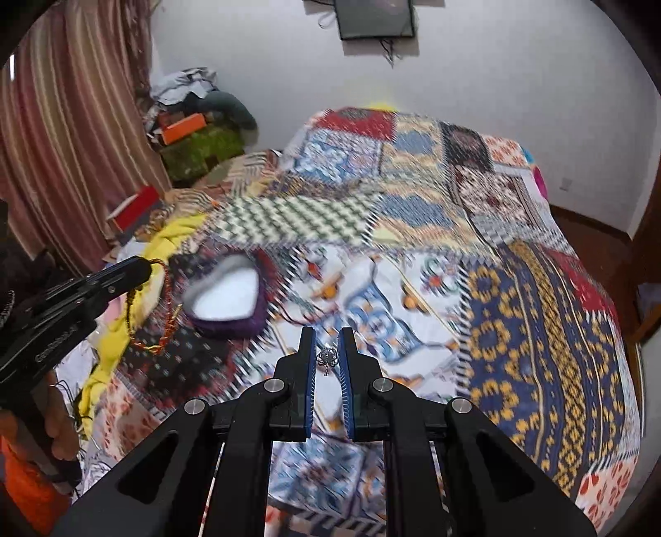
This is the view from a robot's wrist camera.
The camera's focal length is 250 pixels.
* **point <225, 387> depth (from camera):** 21.3 centimetres
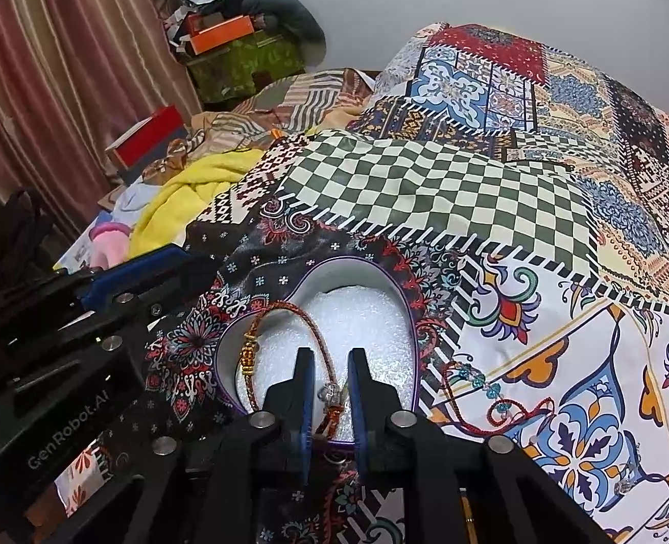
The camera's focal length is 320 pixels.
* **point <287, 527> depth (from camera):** 11.1 centimetres
